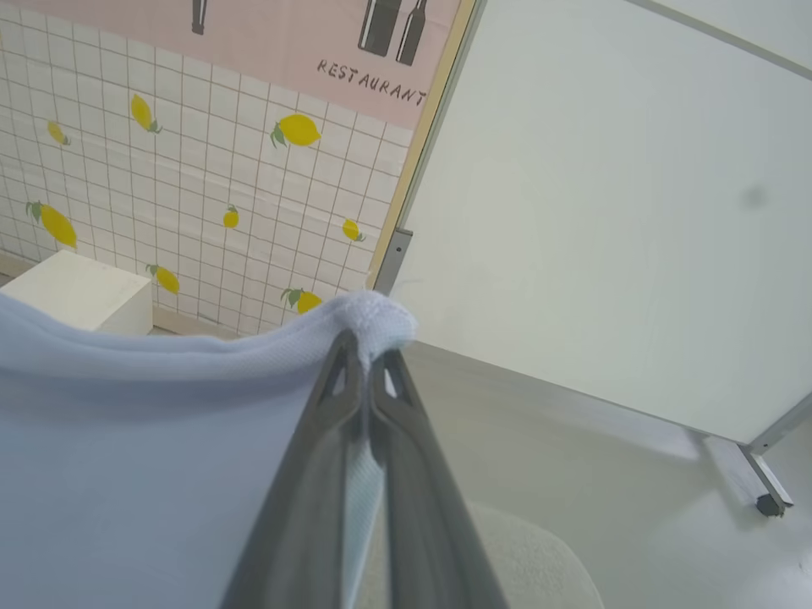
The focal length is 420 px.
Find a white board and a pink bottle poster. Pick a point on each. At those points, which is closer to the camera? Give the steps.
White board: pixel (647, 260), depth ≈ 87.3 cm
Pink bottle poster: pixel (350, 52), depth ≈ 62.8 cm
Compare the depths: 62.8 < 87.3
Answer: pink bottle poster
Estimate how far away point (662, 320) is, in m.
0.943
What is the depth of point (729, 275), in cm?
85.9
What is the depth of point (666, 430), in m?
1.224
